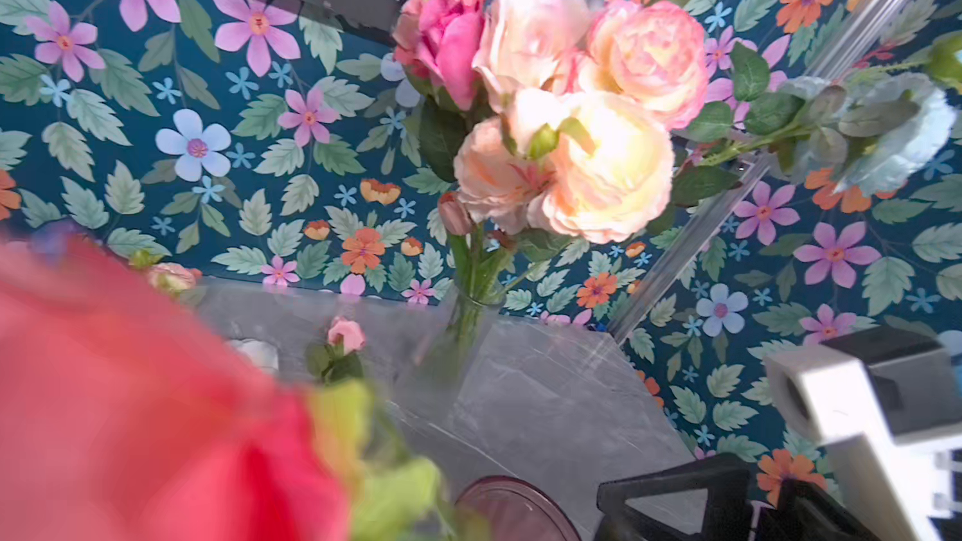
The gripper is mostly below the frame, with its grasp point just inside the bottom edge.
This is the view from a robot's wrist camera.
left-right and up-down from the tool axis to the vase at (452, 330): 1.7 inches to the right and 7.5 inches down.
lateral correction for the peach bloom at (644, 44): Right.
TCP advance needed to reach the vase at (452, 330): 15.4 inches.
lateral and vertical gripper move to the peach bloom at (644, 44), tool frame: 4.7 inches to the right and 3.7 inches up.
